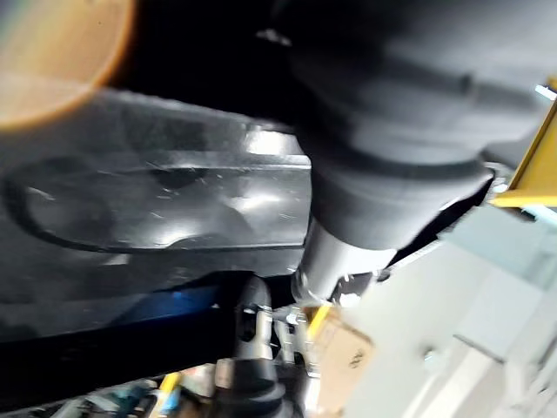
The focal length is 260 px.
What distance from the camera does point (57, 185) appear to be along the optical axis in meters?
0.110

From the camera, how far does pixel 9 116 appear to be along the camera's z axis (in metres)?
0.085

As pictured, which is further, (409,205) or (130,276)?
(130,276)

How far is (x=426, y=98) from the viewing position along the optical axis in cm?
6.5

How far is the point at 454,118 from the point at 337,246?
0.061 metres

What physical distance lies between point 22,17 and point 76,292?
12.0 centimetres

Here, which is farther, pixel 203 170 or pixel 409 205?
pixel 203 170

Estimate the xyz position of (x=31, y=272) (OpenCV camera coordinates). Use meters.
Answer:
(-0.119, 0.027, 0.123)

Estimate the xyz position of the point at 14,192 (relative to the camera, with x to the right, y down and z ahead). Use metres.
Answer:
(-0.110, -0.009, 0.105)

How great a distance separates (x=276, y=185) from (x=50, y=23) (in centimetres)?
10.1

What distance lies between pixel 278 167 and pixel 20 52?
99 millimetres

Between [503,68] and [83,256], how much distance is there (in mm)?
173

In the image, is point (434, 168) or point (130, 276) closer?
point (434, 168)

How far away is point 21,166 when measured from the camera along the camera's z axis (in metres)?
0.102

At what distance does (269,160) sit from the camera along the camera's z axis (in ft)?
0.443

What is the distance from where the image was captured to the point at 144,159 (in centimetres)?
11.6

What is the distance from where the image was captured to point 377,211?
9.0cm

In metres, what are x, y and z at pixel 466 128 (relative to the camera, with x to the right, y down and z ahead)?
(0.048, -0.023, 0.069)

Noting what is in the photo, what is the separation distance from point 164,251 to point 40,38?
9.7cm

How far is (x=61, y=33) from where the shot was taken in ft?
0.248

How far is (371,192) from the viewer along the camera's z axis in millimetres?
84
